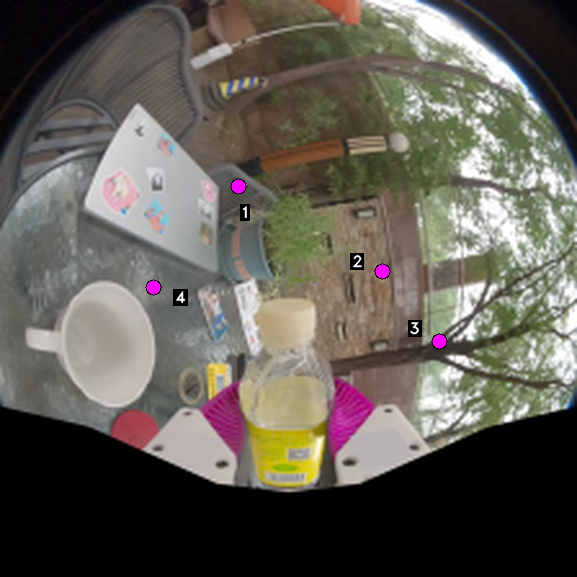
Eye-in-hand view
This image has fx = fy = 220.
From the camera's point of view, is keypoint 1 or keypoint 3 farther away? The more distant is keypoint 3.
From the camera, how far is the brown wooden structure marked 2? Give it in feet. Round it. Looks like 10 feet.
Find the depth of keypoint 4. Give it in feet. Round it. I'd say 1 foot.
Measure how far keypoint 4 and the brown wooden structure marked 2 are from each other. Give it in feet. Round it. Estimated: 11 feet.
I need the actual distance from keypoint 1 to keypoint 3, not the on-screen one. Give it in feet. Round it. Straight line: 13 feet.
